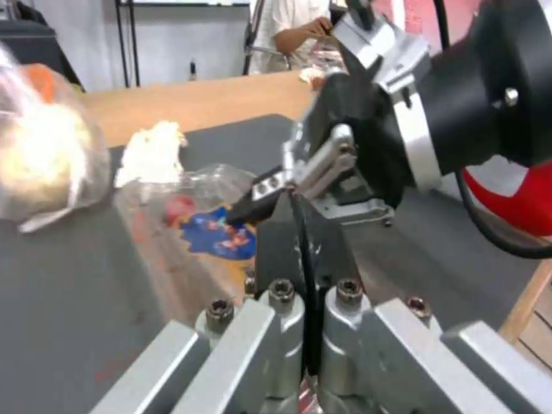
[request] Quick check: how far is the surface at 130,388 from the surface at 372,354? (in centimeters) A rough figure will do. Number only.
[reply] 6
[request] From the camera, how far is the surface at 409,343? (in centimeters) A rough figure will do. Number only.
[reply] 7
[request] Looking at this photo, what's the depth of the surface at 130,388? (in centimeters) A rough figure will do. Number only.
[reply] 7
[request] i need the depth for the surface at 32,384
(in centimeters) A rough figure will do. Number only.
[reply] 15
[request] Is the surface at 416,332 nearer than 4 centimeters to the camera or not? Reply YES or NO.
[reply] NO
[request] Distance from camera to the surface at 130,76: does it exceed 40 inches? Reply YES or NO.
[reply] YES
